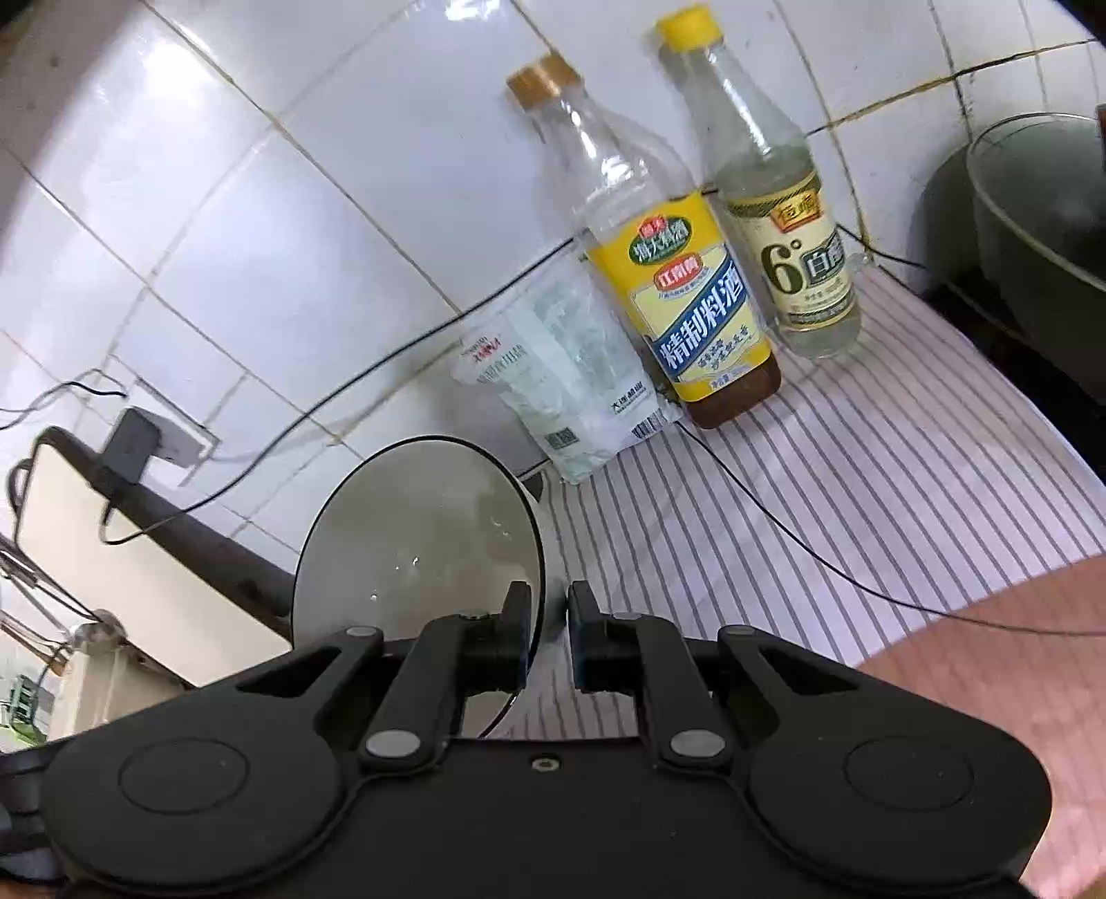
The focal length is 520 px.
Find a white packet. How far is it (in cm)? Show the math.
Position in the image: (554, 354)
Edge pixels: (507, 306), (612, 457)
Size in pixels = √((612 − 507)² + (457 − 306)²) = 184 px
Physical size ≈ 12.5 cm
Distance from the camera = focal length × physical size ÷ size in pixels = 520 × 12.5 ÷ 184 = 35.3 cm
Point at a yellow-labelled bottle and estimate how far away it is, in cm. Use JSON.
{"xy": [654, 238], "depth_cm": 24.0}
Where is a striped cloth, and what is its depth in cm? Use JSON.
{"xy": [904, 460], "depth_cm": 24.2}
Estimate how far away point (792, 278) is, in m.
0.27
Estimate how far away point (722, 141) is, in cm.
22.5
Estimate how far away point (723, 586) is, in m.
0.28
